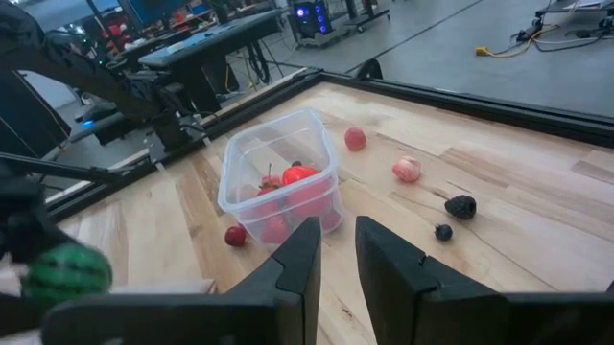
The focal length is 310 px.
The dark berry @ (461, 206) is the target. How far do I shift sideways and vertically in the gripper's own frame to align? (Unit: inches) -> 5.2in right and 2.9in down
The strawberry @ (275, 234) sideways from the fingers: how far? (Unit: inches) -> 1.7in left
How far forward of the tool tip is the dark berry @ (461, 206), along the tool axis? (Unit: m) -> about 0.165m
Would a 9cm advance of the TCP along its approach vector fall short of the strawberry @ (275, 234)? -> yes
